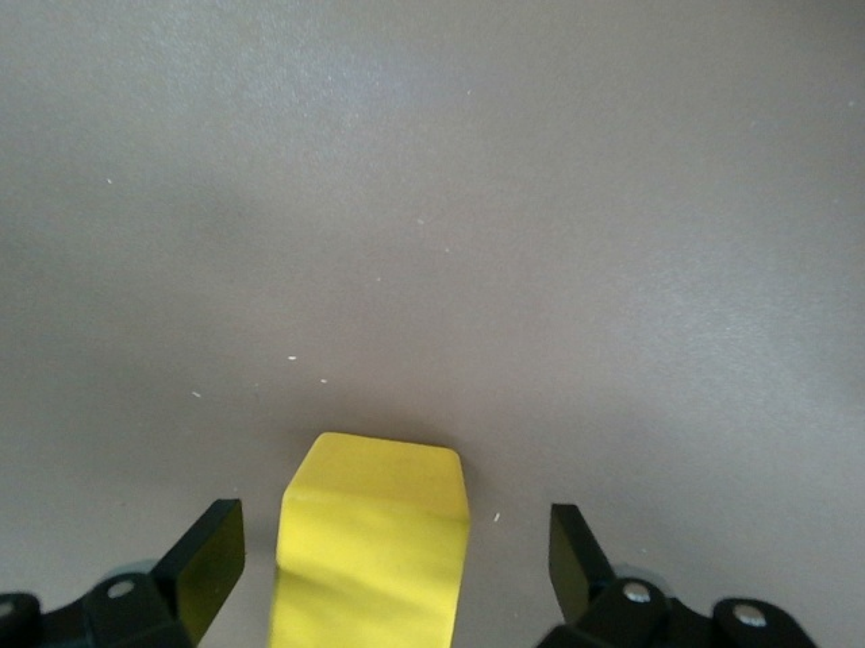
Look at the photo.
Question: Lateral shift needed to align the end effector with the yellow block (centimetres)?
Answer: 0.5 centimetres to the left.

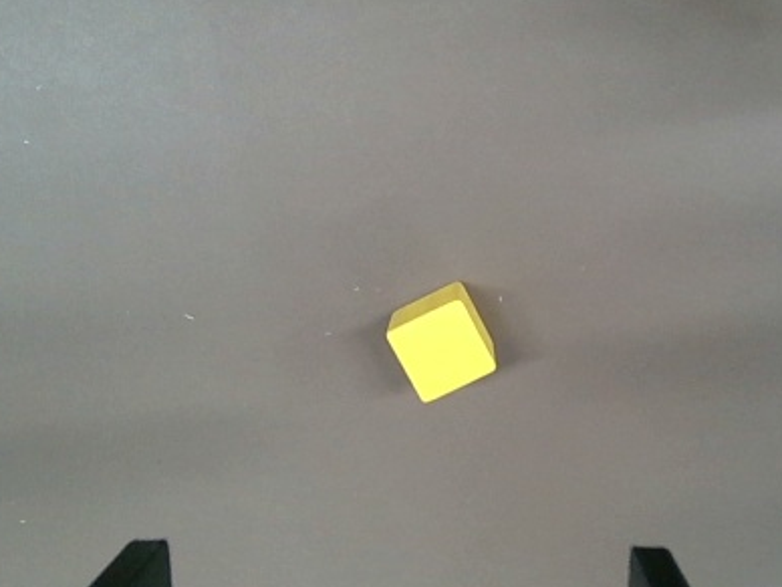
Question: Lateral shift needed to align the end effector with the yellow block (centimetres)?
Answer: 0.4 centimetres to the right.

